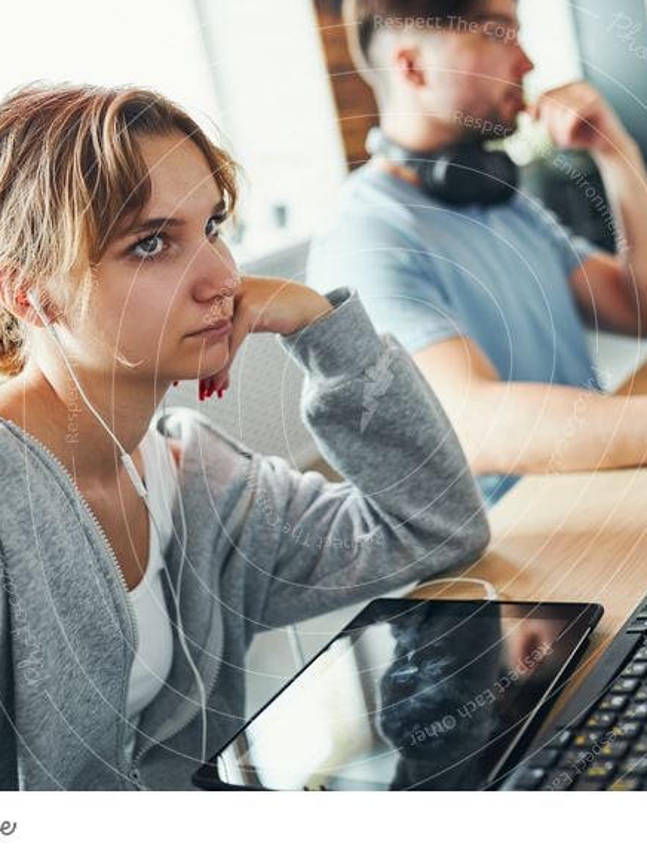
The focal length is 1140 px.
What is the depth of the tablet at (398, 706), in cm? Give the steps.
Edge pixels: (196, 783), (600, 606)
Physical size ≈ 19.6 cm
Apparent size = √((600 - 196)² + (783 - 606)²) = 441 px
Depth = focal length × physical size / apparent size = 1140 × 19.6 / 441 = 50.7 cm
